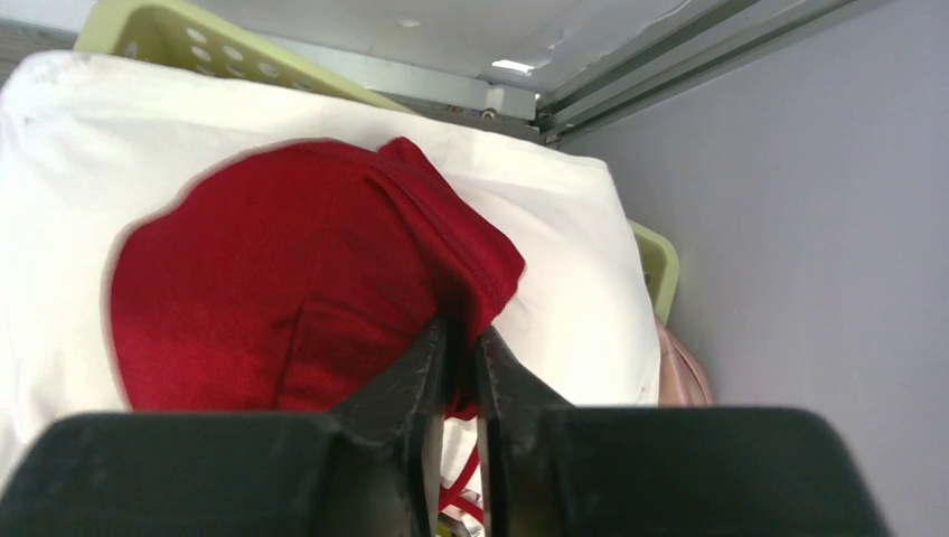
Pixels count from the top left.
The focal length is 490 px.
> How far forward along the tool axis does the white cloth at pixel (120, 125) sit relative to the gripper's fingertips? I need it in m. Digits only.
0.068
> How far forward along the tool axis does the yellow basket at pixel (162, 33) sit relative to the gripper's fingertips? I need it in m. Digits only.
0.118
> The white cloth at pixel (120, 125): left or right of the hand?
left
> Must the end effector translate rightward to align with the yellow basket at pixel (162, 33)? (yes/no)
No.
